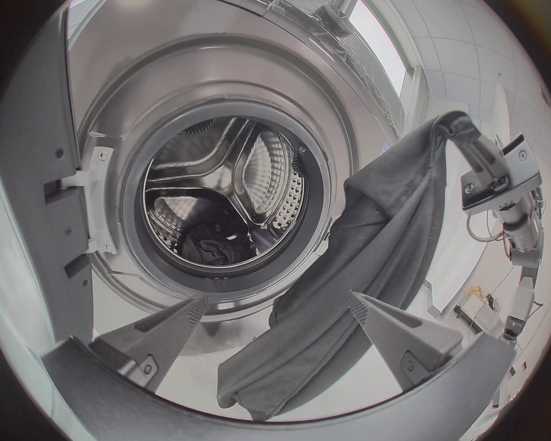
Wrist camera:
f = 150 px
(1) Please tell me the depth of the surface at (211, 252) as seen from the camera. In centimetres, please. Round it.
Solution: 40 cm
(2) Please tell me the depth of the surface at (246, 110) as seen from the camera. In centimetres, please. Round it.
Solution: 13 cm
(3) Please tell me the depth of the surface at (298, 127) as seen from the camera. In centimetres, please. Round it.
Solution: 17 cm
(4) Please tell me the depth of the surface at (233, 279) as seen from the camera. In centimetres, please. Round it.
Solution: 30 cm
